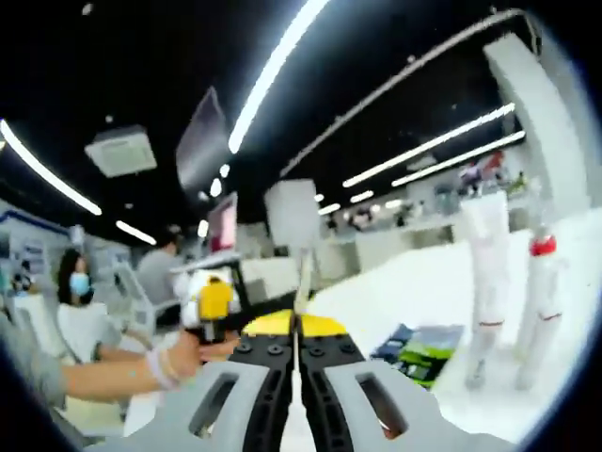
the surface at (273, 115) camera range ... 104.5 inches
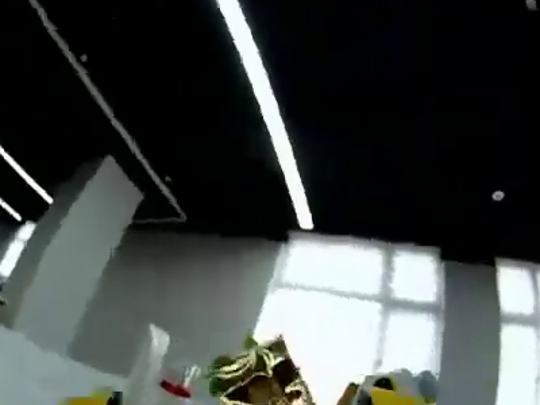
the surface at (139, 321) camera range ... 105.8 inches
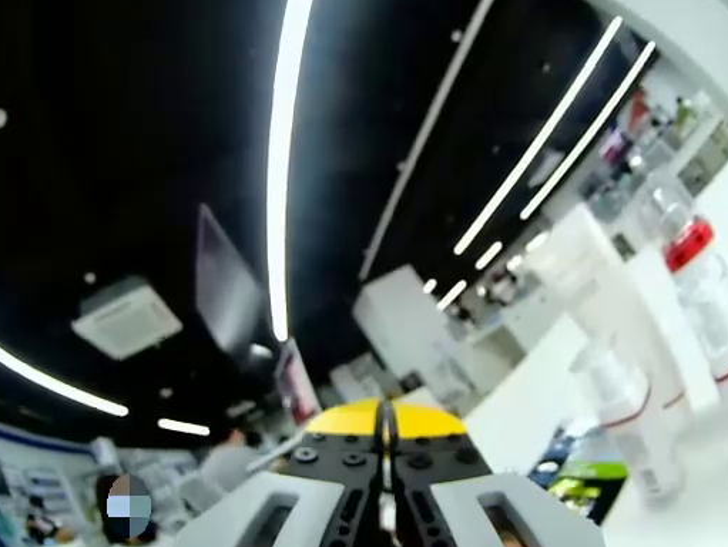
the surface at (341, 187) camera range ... 125.8 inches
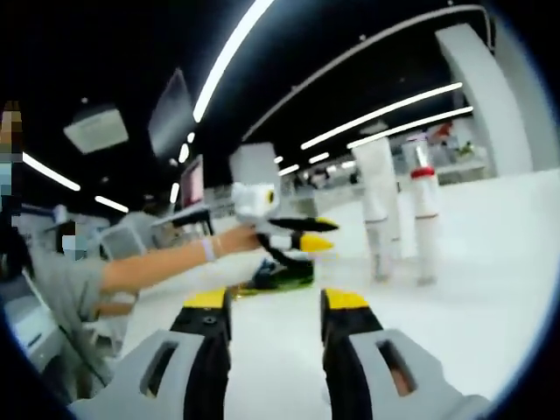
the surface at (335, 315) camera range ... 3.0 inches
